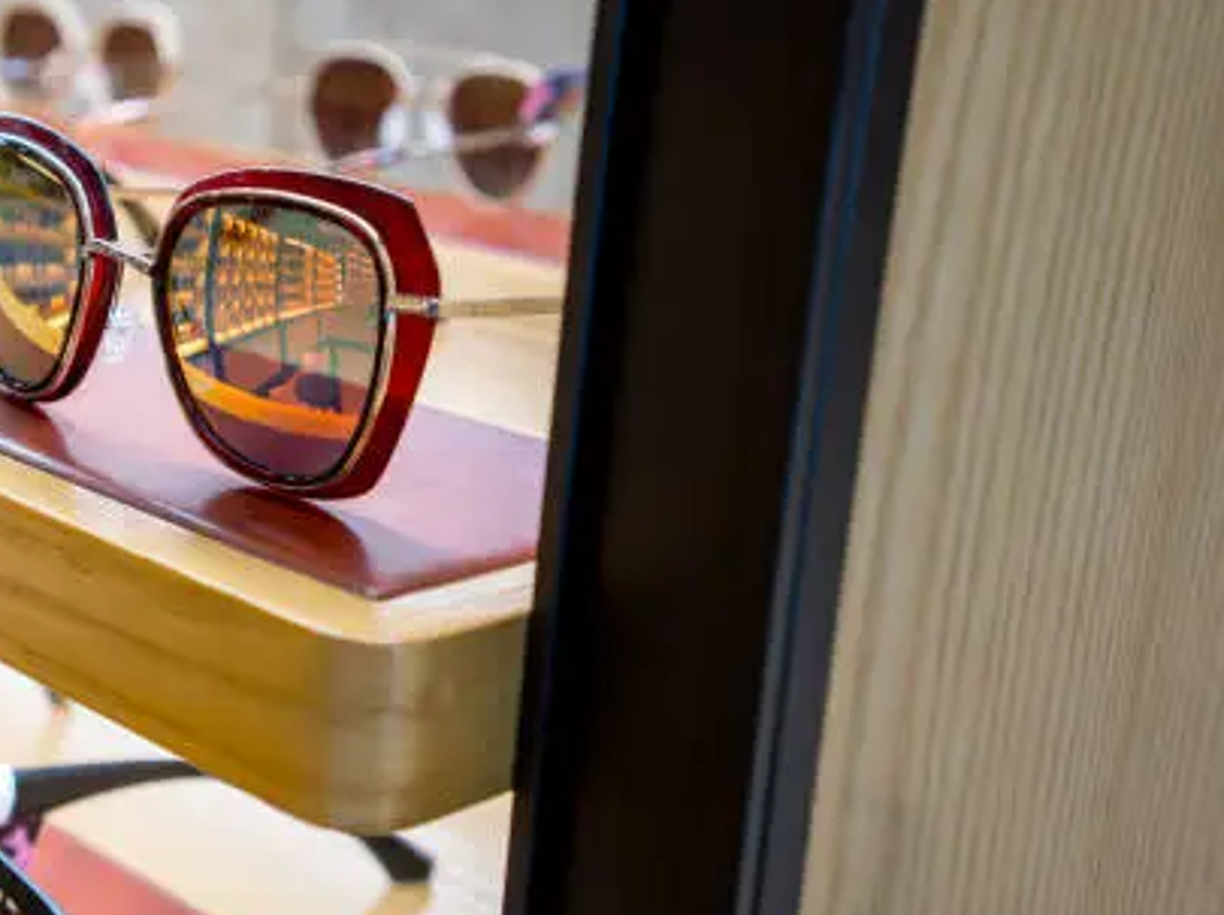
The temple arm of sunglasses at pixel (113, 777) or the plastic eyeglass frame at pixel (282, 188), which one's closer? the plastic eyeglass frame
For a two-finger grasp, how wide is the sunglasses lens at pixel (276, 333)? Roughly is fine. 5 centimetres
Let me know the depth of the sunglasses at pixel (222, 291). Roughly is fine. 47 centimetres
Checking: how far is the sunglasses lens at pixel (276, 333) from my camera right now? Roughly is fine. 46 centimetres
